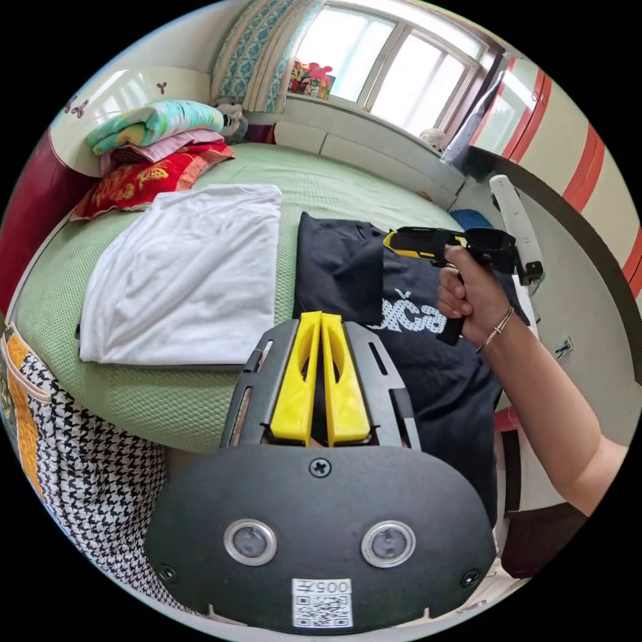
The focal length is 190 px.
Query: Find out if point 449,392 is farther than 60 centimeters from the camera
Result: nope
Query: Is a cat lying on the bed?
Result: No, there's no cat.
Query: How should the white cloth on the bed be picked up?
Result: Pinch an edge and lift gently.
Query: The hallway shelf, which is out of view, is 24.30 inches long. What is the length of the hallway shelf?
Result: 24.30 inches
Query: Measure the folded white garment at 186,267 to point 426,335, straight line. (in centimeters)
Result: 42.0
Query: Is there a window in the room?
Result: Yes, there is.
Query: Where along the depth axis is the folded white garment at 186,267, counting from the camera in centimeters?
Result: 21.1
